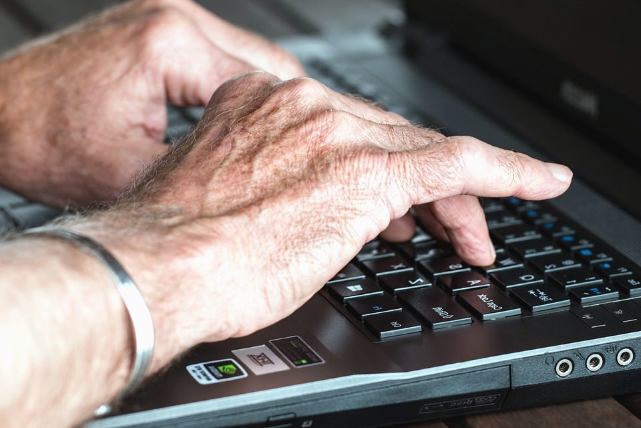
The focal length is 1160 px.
depth of the silver bracelet
[cm] 37.5
How long is the shift key near x=435, y=307 physically in cm? 2.9
